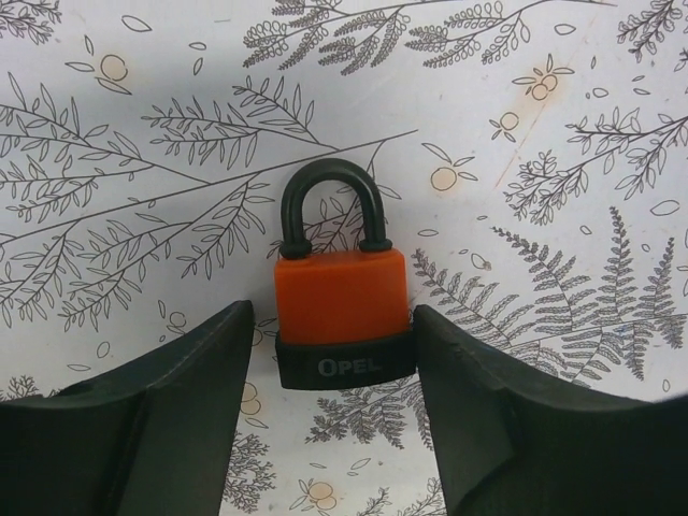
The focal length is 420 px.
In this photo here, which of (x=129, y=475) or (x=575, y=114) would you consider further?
(x=575, y=114)

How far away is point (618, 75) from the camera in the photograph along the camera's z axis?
0.13 metres

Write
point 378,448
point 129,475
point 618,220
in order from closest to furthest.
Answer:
1. point 129,475
2. point 618,220
3. point 378,448

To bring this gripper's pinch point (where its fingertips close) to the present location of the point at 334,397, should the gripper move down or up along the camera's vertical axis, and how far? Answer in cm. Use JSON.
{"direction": "down", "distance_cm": 3.5}

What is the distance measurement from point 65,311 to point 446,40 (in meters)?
0.15

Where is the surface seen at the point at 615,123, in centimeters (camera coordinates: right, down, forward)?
(9.3, -4.6, 13.9)

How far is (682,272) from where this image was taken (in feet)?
0.52

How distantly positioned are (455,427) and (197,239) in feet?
0.32

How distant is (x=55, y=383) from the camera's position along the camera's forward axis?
15.5 cm

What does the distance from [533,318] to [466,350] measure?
7.8 cm

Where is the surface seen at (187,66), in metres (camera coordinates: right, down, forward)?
(-0.044, -0.058, 0.125)

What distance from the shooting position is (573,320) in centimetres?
16.2

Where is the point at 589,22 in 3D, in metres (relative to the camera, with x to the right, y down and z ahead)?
(0.078, -0.074, 0.128)

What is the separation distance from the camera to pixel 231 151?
133mm

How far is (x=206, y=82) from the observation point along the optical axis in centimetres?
12.7

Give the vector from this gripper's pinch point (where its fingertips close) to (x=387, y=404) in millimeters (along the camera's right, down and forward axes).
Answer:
(22, 39, 19)

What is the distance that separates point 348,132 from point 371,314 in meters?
0.06

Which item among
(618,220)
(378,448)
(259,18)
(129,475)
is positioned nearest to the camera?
(129,475)

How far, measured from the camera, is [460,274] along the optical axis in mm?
152

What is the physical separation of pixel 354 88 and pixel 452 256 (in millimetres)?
66

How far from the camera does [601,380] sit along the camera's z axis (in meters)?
0.17

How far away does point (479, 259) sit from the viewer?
0.496 feet

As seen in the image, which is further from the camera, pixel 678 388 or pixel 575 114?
pixel 678 388

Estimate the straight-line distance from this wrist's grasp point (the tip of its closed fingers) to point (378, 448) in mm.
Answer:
68

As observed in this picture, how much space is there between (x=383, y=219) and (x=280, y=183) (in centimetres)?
3.6

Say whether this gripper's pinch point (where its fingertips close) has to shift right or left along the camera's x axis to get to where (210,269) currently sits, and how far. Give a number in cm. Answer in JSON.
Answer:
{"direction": "left", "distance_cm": 4.2}
